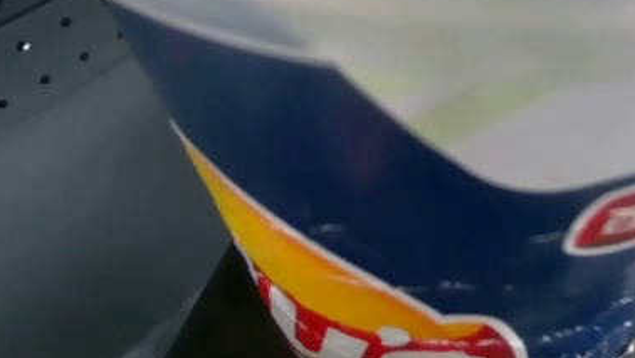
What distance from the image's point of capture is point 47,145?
0.321 meters

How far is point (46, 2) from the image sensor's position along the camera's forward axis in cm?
29.7

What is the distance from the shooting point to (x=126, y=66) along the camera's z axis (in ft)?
1.150

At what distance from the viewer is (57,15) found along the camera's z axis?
11.95 inches
